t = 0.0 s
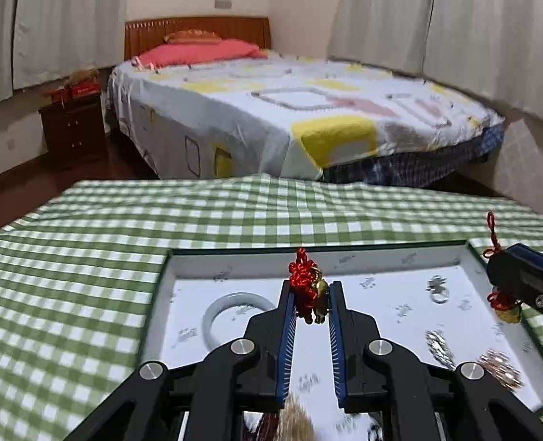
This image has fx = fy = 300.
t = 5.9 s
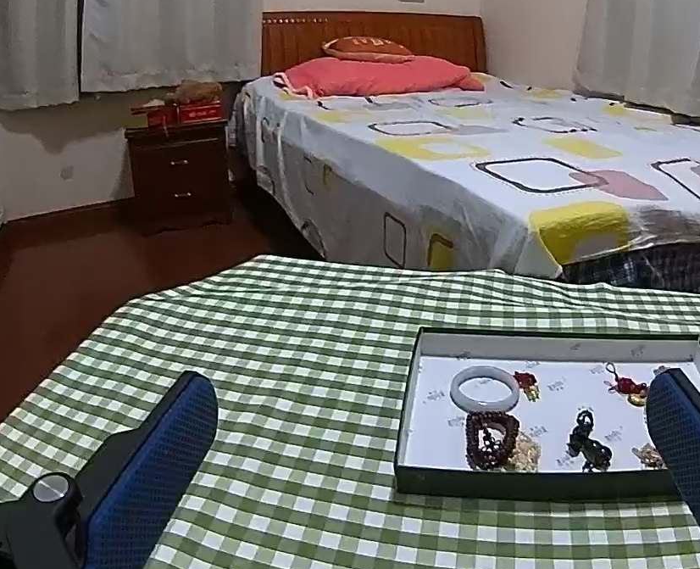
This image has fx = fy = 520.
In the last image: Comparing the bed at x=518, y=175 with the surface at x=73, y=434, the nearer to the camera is the surface at x=73, y=434.
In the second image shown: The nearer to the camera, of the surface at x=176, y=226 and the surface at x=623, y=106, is the surface at x=623, y=106.
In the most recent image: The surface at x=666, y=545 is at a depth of 31.4 centimetres.
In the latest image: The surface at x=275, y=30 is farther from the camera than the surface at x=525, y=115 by 72.6 centimetres.
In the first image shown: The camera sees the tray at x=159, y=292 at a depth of 24.4 centimetres.
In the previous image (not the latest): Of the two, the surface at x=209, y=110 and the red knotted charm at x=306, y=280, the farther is the surface at x=209, y=110.
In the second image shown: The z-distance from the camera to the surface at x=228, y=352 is 59.7 centimetres.
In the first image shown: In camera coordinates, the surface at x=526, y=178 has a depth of 119.0 centimetres.
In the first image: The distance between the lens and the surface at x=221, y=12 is 215.8 centimetres.
